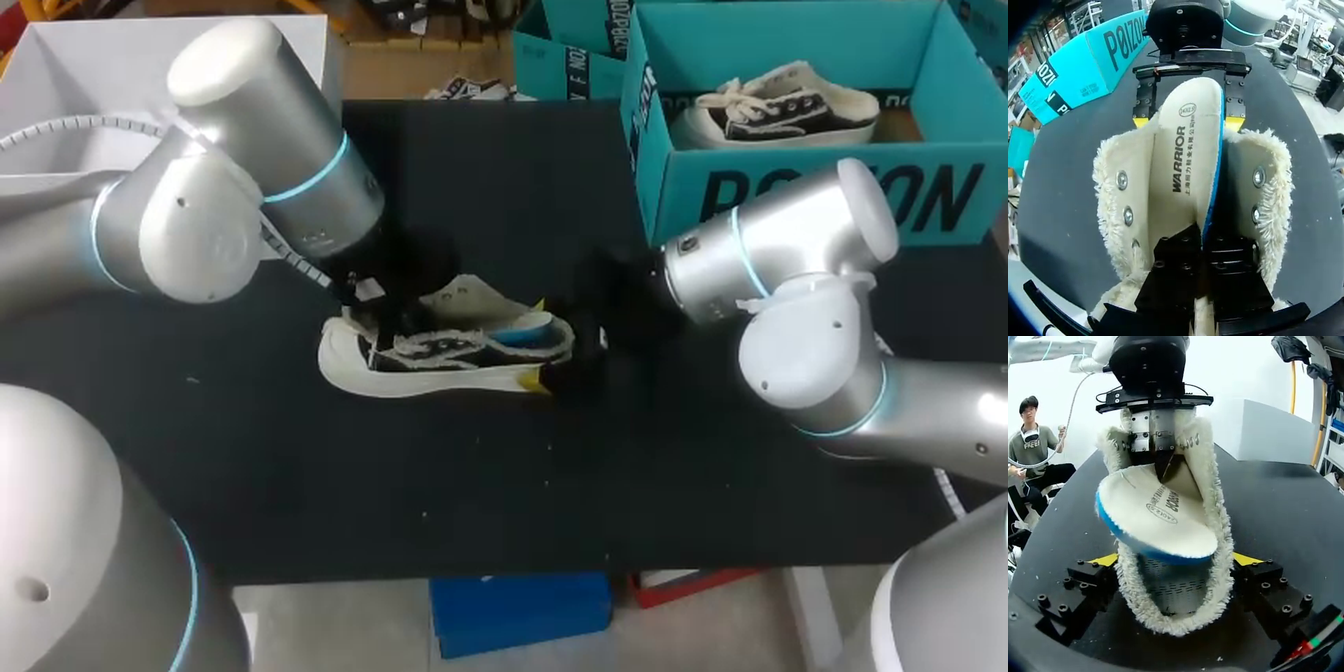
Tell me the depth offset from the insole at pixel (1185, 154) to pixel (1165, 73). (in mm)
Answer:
39
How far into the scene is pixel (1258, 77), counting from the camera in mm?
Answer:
236
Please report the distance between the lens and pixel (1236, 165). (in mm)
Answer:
95
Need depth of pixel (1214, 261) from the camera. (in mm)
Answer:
64
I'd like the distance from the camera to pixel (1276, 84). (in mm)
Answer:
225
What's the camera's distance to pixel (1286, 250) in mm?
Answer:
112
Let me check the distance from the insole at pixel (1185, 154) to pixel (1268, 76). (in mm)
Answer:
304
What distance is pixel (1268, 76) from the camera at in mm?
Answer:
239
